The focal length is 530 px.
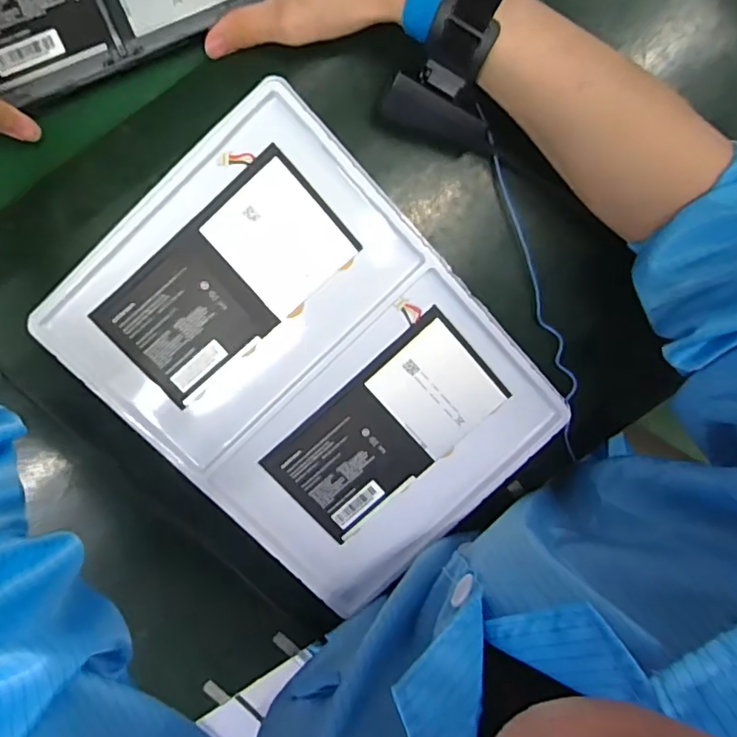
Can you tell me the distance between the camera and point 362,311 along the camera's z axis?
0.384 metres

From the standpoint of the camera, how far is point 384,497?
0.405 metres

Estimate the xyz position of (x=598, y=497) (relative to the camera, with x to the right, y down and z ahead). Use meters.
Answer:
(0.154, 0.087, 0.354)

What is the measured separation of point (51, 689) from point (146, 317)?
22.7cm

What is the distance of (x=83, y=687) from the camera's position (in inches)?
9.62

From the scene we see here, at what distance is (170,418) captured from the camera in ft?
1.246

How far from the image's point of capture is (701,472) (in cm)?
26.5

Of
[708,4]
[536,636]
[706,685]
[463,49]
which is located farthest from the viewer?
[708,4]

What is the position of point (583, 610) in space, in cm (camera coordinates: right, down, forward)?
(8.8, 10.0, 21.8)

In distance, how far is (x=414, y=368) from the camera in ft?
1.279

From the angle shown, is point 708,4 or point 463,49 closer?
point 463,49

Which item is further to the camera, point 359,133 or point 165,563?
point 165,563

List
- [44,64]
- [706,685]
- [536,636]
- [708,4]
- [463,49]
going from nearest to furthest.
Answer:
[706,685] < [536,636] < [463,49] < [44,64] < [708,4]

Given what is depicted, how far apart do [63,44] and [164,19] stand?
65 mm

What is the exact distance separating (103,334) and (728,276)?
15.18 inches

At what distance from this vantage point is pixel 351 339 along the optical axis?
1.271 feet

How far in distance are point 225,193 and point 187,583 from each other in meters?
0.301

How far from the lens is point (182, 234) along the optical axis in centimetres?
36.1

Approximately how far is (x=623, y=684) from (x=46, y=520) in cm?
37.9

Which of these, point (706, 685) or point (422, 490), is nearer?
point (706, 685)

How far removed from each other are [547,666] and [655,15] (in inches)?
16.60

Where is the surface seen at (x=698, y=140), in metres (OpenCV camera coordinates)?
(0.175, -0.121, 0.281)

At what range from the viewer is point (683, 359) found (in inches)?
11.68
